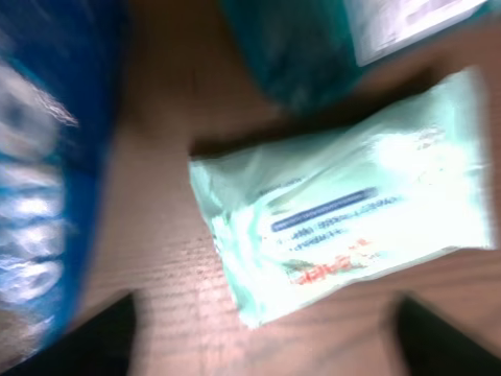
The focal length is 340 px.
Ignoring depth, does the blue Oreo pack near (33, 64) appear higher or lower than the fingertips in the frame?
higher
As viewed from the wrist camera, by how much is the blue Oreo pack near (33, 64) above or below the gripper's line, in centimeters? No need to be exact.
6 cm up
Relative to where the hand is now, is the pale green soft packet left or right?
right
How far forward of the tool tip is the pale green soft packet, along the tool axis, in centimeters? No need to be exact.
~6 cm
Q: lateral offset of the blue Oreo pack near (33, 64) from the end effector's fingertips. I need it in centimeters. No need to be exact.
8 cm to the left
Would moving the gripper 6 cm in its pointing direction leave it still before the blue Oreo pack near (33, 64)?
no
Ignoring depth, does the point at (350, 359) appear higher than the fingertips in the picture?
no
